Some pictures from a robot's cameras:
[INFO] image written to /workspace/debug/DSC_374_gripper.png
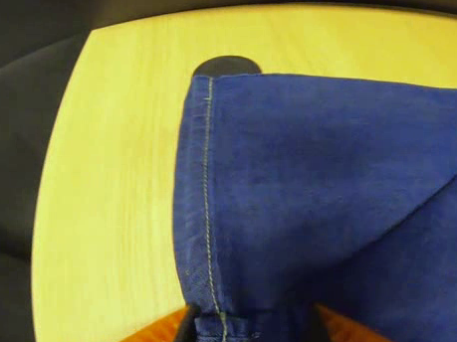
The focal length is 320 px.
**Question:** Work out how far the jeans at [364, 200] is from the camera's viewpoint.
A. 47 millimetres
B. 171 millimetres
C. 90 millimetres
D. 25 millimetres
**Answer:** B

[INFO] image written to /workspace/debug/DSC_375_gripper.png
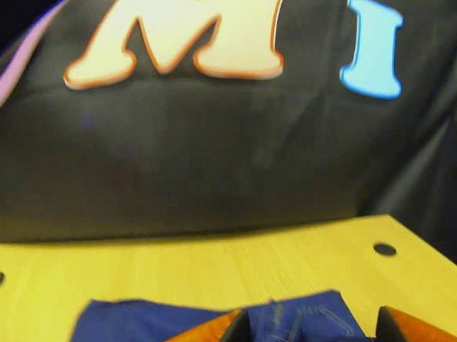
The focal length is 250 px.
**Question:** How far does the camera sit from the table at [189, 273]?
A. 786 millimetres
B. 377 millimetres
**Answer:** B

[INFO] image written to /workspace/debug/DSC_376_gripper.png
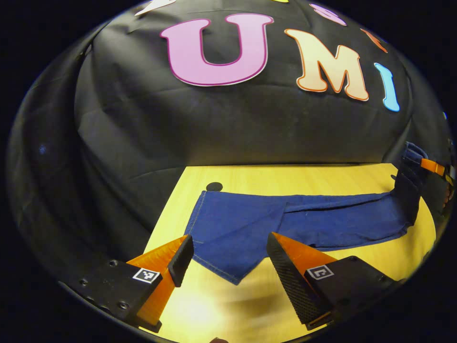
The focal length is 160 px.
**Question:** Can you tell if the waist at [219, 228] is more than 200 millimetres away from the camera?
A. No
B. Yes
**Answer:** B

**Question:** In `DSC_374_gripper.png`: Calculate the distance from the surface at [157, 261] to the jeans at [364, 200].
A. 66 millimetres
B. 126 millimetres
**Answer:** B

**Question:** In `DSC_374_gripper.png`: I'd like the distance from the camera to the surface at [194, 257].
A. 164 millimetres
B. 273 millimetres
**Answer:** A

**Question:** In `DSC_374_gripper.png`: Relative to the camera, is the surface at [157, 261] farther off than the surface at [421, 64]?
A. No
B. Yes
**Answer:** A

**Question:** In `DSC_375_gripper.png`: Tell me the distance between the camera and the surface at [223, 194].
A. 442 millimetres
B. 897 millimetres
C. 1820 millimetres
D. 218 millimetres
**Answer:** A

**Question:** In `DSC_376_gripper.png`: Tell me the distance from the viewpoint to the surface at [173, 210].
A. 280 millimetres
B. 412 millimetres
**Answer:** B

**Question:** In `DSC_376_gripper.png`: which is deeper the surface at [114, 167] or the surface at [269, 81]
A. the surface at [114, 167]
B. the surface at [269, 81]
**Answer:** A

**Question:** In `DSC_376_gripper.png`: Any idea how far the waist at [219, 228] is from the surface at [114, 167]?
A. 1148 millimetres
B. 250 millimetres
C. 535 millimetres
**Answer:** C

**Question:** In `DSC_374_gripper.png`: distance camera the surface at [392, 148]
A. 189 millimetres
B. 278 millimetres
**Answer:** A

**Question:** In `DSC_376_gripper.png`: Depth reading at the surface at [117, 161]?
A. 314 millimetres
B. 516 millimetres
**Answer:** B

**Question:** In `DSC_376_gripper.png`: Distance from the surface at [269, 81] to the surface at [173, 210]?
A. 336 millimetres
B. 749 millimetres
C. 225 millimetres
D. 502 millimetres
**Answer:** D

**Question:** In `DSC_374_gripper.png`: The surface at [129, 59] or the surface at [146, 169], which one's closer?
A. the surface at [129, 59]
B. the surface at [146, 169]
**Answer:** B

